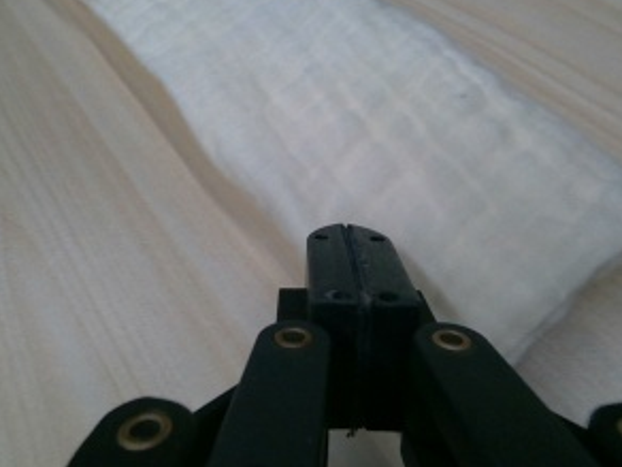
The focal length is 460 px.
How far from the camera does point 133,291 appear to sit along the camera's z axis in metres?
0.126

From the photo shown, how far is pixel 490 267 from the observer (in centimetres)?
9.3

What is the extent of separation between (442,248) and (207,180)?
74 mm

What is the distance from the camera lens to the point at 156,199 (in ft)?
0.455

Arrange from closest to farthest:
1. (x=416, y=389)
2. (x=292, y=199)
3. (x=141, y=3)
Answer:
1. (x=416, y=389)
2. (x=292, y=199)
3. (x=141, y=3)

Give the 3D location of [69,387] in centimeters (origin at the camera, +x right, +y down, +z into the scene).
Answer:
(-6.2, 4.0, 11.7)

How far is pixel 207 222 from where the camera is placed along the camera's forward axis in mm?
132

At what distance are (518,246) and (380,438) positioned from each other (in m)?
0.046

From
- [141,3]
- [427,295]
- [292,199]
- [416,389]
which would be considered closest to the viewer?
[416,389]

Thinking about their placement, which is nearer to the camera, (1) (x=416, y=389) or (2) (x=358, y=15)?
(1) (x=416, y=389)

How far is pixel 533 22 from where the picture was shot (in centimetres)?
14.7

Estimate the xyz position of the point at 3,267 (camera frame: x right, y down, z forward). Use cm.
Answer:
(-9.3, 1.0, 13.7)

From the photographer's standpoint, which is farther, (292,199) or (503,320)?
(292,199)

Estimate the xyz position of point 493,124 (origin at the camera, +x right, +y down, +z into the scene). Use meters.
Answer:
(0.043, -0.026, 0.110)

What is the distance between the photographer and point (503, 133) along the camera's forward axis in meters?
0.108

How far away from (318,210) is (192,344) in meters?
0.047

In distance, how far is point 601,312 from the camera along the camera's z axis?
10.6cm

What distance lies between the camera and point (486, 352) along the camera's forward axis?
6.6cm

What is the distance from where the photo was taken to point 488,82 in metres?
0.128

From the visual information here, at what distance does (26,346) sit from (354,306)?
0.331 ft

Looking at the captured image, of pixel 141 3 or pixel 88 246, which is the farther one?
pixel 141 3

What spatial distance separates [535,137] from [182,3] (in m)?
0.139

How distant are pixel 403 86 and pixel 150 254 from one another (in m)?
0.085
